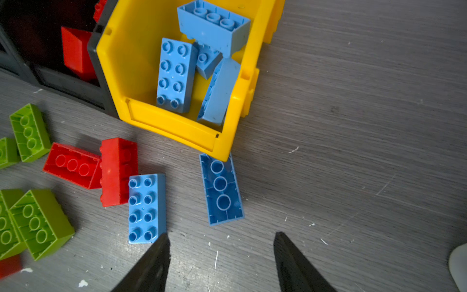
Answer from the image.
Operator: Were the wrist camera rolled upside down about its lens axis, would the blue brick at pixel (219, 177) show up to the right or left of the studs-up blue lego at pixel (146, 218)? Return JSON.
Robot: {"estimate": "left"}
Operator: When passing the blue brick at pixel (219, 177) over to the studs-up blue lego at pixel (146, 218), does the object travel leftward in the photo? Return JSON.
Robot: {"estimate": "yes"}
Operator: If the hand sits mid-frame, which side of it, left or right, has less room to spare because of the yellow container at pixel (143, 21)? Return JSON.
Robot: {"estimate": "left"}
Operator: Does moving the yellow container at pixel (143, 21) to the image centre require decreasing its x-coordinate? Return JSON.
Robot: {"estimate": "no"}
